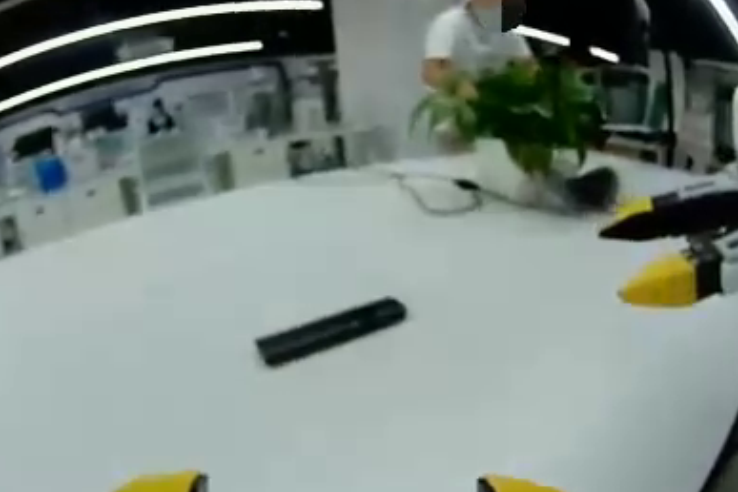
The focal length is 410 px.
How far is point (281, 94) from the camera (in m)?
3.75
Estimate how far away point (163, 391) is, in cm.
31.9
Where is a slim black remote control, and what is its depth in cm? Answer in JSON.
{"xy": [330, 330], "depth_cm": 37.5}
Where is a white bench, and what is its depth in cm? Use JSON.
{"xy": [98, 357], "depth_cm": 37.1}
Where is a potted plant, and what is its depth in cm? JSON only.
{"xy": [527, 119], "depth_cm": 64.1}
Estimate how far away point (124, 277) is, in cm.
57.7
